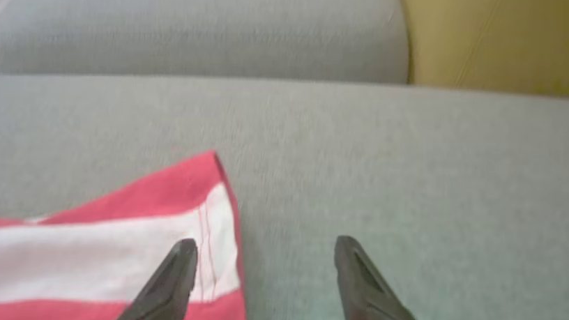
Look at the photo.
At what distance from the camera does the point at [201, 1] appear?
~440 mm.
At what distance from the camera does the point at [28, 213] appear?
~172 mm.
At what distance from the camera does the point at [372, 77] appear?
~447 mm.
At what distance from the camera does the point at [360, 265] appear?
~91 mm.
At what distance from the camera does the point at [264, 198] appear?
~185 mm.
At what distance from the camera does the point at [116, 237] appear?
~129 mm.
